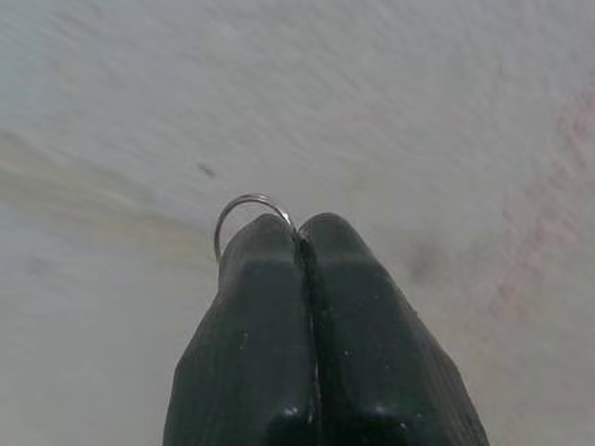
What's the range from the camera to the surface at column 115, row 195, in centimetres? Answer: Approximately 19.0 cm
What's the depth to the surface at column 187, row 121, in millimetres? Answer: Approximately 169 mm
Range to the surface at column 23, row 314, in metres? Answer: Approximately 0.230 m
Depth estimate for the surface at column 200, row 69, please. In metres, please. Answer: Approximately 0.159 m
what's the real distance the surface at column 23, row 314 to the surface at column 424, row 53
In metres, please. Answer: Approximately 0.199 m
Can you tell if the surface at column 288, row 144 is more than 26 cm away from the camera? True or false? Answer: False
